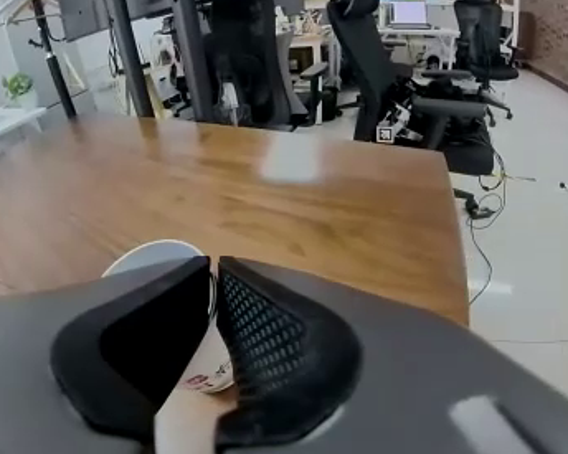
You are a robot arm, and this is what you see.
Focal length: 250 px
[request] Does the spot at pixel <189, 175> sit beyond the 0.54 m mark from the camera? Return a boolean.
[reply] False
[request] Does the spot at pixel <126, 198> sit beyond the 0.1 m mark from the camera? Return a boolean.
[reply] True
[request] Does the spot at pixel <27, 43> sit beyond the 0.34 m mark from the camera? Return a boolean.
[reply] True
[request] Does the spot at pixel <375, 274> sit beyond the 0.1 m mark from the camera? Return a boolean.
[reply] True
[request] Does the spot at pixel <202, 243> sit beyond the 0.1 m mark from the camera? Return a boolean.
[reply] True
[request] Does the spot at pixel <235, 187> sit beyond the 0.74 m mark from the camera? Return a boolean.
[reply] False
